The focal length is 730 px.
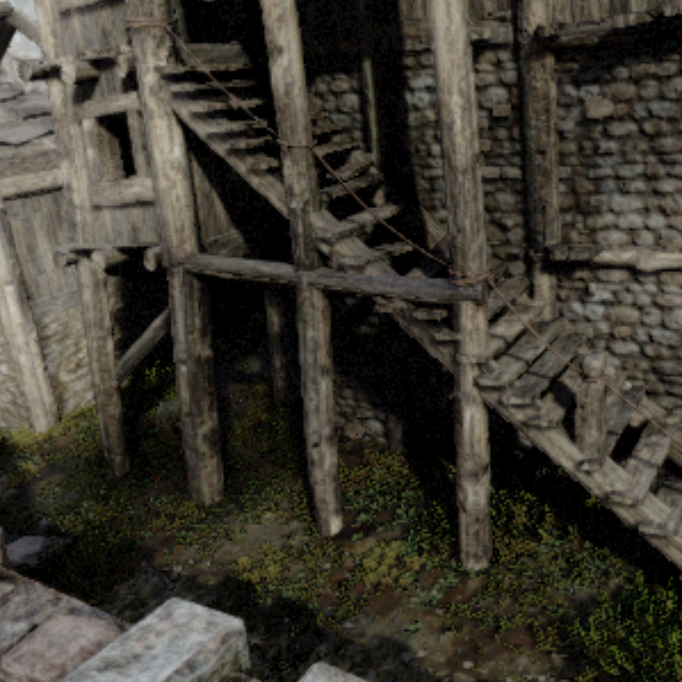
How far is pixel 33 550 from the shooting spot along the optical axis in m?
11.5

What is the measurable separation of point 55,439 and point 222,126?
351 inches

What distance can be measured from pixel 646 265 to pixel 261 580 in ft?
22.1

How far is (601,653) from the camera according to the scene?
778 centimetres

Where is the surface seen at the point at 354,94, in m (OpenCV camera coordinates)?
(0.25, -3.77, 10.93)

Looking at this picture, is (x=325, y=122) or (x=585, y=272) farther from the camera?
(x=325, y=122)

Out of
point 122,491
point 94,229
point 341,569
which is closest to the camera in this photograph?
point 341,569

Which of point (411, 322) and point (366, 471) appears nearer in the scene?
point (411, 322)

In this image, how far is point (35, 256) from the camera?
15.8 metres

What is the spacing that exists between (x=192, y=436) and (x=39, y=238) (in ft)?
21.6

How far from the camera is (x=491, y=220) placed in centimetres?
1033

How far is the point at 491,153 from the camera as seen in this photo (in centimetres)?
999

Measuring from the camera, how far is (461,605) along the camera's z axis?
9.14m

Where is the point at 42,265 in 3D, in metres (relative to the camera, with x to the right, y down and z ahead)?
(-6.05, -1.62, 15.89)

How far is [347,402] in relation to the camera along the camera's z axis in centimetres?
1300

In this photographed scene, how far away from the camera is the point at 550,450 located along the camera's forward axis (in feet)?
27.9

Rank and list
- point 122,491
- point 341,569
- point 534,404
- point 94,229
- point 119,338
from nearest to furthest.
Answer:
point 534,404, point 341,569, point 94,229, point 122,491, point 119,338

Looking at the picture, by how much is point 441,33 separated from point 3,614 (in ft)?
21.1

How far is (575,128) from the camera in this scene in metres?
9.22

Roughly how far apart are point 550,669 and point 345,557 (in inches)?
133

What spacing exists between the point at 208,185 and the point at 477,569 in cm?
668

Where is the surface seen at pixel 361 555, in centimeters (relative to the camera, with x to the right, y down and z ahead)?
(35, 291, 1031)

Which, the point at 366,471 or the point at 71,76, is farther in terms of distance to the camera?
the point at 366,471
